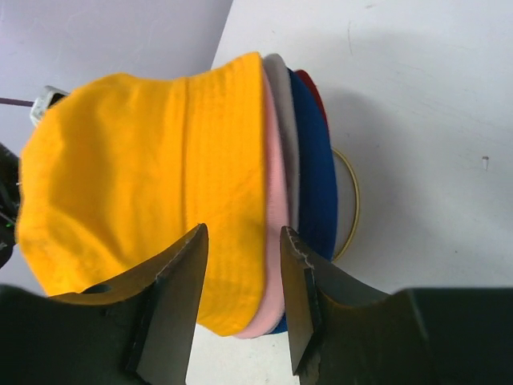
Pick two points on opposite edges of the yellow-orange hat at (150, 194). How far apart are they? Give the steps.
Real span ≈ 13.6 cm
Edges: (22, 194), (264, 194)
Apparent span = 264 − 22 = 242 px
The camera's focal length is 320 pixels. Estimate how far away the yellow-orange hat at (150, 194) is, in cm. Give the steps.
Depth = focal length × real span / apparent span = 320 × 13.6 / 242 = 18.0 cm
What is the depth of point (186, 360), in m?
0.11
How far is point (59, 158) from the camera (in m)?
0.17
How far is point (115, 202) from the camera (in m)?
0.18
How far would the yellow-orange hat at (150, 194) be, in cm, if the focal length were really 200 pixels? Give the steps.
Depth = focal length × real span / apparent span = 200 × 13.6 / 242 = 11.2 cm
